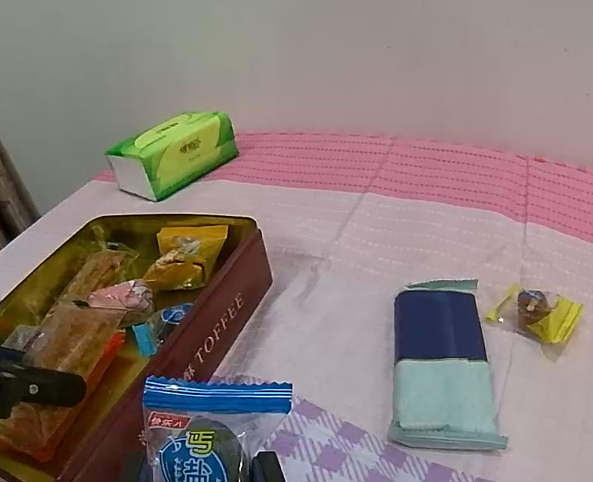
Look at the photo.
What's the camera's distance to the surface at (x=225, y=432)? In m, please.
0.106
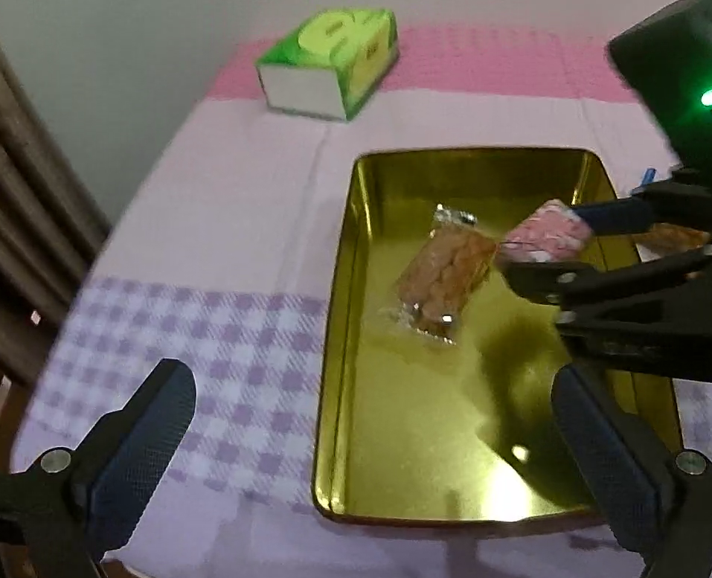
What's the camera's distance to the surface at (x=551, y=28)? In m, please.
0.468
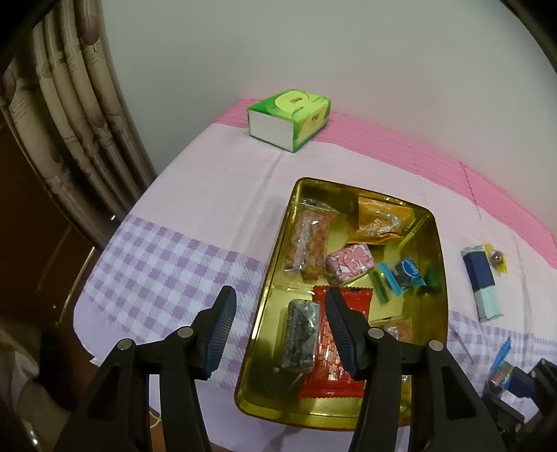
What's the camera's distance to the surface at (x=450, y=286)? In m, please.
0.214
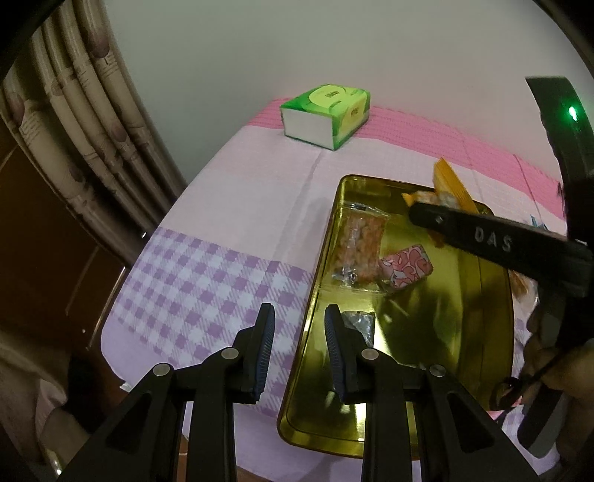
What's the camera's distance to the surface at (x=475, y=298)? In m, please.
0.183
